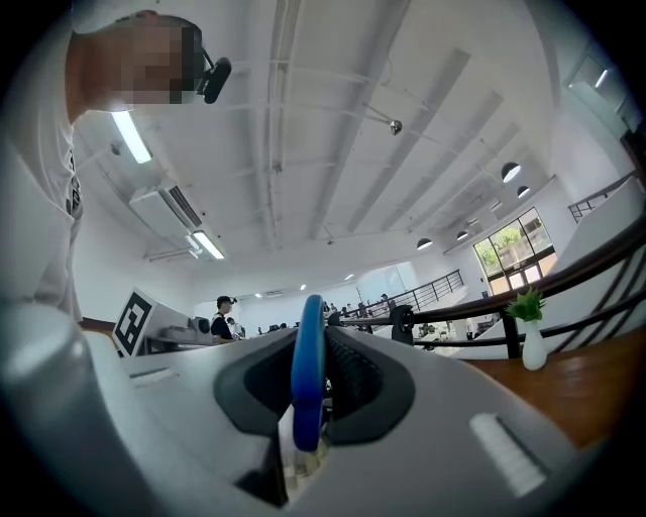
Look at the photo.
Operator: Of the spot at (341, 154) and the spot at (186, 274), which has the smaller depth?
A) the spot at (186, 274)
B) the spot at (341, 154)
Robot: B
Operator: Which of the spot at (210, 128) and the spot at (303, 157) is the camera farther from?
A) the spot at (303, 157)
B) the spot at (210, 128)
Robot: A
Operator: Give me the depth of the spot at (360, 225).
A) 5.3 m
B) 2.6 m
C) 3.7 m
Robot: A
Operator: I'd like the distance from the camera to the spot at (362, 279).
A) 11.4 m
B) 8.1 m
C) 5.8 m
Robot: C
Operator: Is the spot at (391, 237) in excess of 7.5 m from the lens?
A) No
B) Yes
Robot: A
